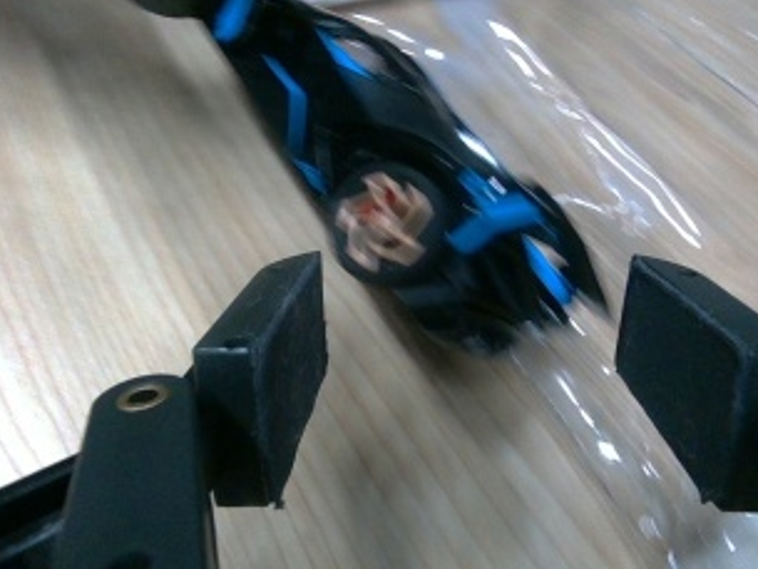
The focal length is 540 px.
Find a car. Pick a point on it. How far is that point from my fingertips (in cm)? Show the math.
Where the fingertips would meet: pixel (461, 311), depth ≈ 11.2 cm
Car: pixel (453, 234), depth ≈ 8.3 cm
Forward = object depth − fingertip depth = 8.3 − 11.2 = -2.9 cm
Right of the fingertips ≈ -0.4 cm
Down from the fingertips ≈ -1.4 cm
Straight-line distance = √(forward² + right² + down²) = √((-2.9)² + (-0.4)² + (-1.4)²) = 3.2 cm
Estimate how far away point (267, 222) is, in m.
0.163
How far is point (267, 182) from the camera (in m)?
0.173
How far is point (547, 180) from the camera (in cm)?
19.7
